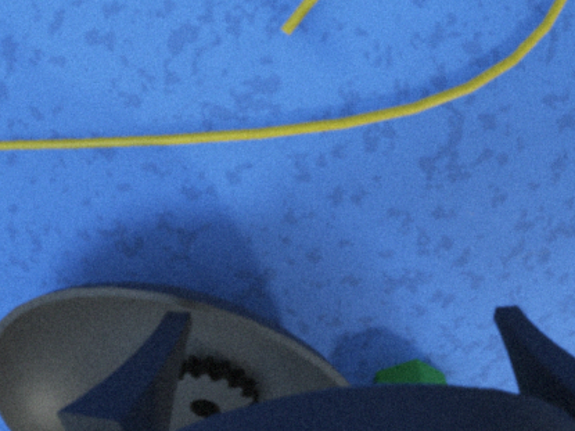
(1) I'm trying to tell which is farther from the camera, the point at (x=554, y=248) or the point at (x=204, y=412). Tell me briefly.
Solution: The point at (x=204, y=412).
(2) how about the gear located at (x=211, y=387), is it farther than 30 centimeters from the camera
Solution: nope
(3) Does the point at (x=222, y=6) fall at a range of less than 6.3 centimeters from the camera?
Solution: nope
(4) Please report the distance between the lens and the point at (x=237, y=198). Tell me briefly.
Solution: Estimated at 15.5 centimeters.
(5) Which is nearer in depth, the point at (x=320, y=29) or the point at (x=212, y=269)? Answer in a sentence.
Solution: The closer one is the point at (x=320, y=29).
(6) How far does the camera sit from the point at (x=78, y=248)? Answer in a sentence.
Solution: The depth is 16.8 centimeters.
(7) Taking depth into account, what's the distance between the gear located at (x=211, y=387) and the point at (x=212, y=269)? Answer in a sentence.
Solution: That's roughly 5.1 centimeters.
